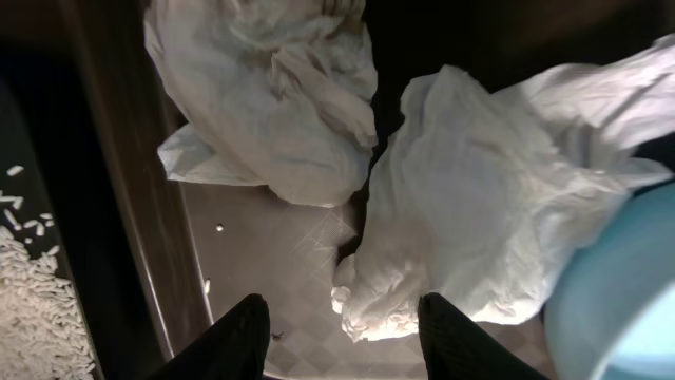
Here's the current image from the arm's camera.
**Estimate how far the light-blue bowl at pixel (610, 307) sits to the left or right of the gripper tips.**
Estimate: 7.4 centimetres right.

